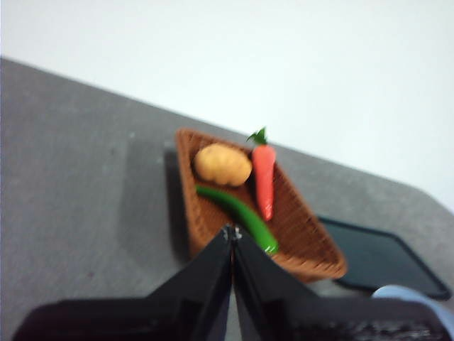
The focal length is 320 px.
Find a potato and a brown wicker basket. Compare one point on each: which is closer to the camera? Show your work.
Potato: at (220, 163), depth ≈ 48.7 cm
Brown wicker basket: at (309, 255), depth ≈ 41.0 cm
Depths: 41.0 < 48.7
Answer: brown wicker basket
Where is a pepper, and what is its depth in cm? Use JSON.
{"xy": [246, 217], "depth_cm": 42.3}
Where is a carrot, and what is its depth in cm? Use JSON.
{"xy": [264, 154], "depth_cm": 54.4}
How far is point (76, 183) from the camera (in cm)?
39.7
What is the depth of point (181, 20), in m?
0.68
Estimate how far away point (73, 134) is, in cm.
49.4
